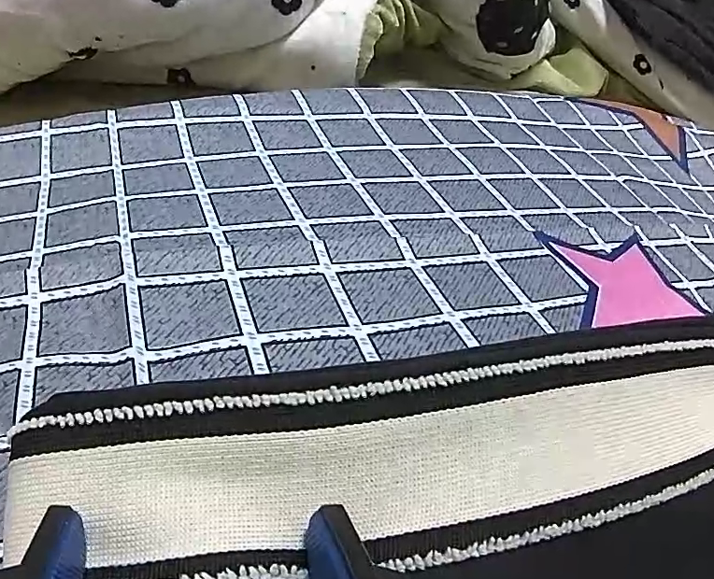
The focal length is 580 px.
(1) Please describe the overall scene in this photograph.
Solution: A grey fabric with a white grid pattern and printed star shapes is spread across a surface. In the foreground lies a black textile item with a broad cream band and textured white lines, with the dark tips of a gripper at the lower edge. Rumpled white bedding with dark floral motifs and some pale green fabric is visible in the background.
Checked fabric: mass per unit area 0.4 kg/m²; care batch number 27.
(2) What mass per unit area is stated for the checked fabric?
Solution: 0.4 kg/m²
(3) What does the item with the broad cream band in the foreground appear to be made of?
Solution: It appears to be made of knitted or woven fabric.
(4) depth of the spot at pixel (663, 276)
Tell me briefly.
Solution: 11.8 inches, roughly.
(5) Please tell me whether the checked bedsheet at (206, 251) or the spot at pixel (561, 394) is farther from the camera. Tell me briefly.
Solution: The checked bedsheet at (206, 251) is further.
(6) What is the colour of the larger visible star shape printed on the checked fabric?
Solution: Pink
